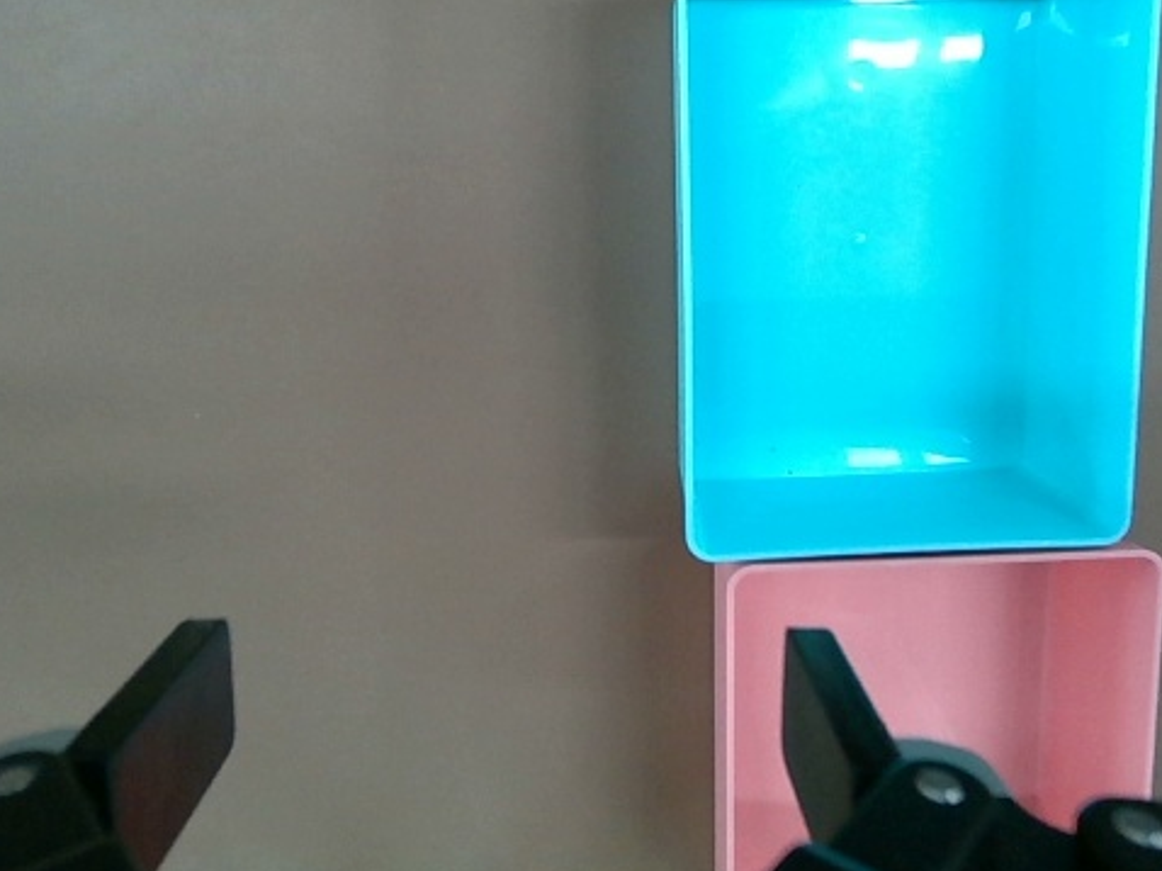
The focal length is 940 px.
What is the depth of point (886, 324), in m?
0.584
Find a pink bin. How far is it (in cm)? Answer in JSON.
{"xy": [1017, 655], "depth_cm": 61.3}
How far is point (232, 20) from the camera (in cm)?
55.4
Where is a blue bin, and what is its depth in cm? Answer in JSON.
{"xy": [920, 108], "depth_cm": 56.7}
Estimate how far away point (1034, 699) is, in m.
0.618
